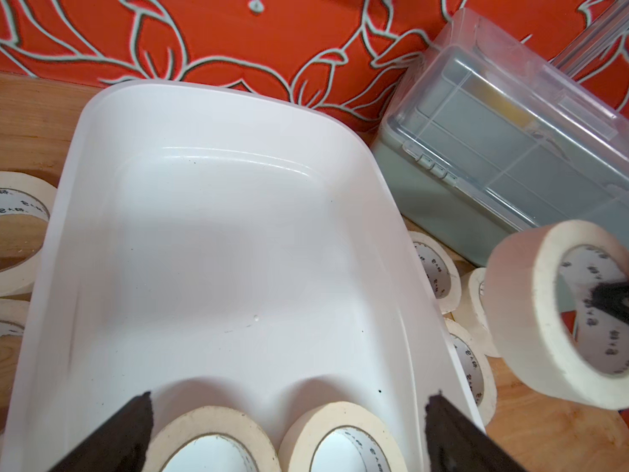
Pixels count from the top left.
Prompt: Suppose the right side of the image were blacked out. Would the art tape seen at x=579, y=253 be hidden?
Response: Yes

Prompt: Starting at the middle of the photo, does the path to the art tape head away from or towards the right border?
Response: Towards

